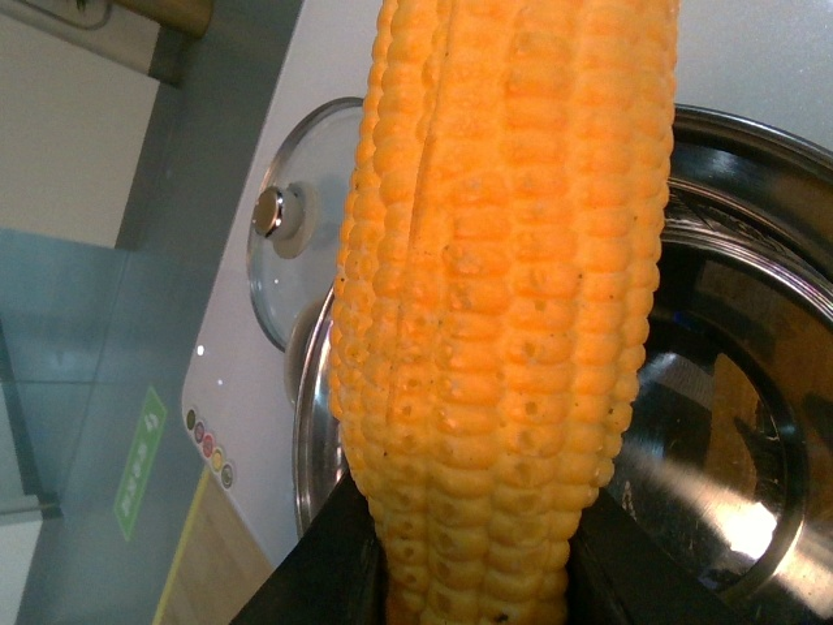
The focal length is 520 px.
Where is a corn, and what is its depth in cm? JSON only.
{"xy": [508, 326], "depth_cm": 6.4}
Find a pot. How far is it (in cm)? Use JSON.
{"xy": [741, 389], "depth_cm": 20.7}
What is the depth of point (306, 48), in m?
0.530
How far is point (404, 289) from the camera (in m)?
0.068
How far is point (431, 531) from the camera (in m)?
0.068
